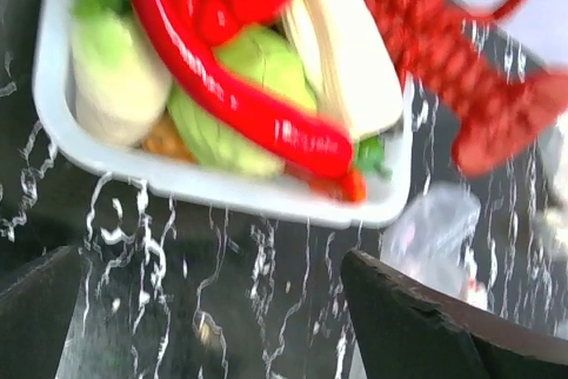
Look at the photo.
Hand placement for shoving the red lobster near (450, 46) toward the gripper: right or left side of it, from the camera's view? right
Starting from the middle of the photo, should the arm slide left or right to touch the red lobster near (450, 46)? right
